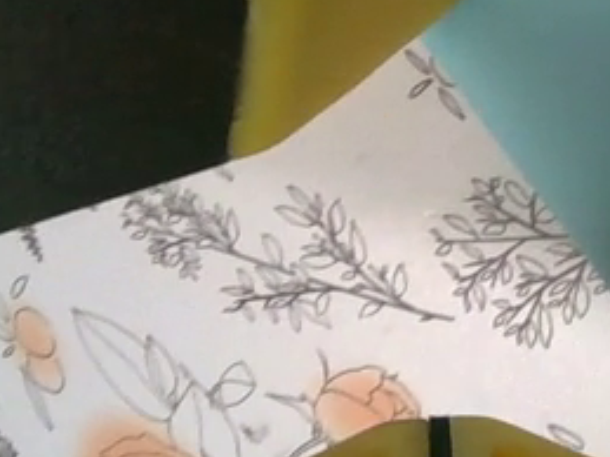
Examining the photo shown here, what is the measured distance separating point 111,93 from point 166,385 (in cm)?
9.7

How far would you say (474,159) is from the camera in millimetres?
118

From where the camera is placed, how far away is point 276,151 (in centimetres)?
13.6

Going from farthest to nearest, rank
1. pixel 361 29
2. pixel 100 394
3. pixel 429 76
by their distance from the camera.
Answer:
pixel 100 394 > pixel 429 76 > pixel 361 29

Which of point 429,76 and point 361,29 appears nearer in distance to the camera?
point 361,29

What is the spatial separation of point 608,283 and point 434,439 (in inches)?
1.57

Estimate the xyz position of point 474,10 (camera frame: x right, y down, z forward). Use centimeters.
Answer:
(2.1, -2.7, 11.0)

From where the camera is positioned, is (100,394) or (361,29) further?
(100,394)

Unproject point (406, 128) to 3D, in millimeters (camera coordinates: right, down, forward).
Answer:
(14, -13, 122)

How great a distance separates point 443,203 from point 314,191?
0.068ft

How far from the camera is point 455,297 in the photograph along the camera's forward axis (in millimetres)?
128

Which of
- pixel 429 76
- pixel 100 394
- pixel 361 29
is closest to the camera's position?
pixel 361 29

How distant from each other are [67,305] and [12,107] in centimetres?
10.3

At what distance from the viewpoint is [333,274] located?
138 millimetres

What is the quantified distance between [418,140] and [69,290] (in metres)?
0.080

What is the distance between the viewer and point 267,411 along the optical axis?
156 millimetres

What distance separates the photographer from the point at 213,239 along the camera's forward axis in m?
0.150

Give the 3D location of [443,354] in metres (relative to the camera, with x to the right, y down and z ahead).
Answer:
(0.020, 0.018, 0.132)

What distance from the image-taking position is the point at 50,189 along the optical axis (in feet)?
0.274

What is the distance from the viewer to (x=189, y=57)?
0.259 feet

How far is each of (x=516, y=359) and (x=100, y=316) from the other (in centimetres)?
8.0

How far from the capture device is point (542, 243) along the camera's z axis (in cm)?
11.7
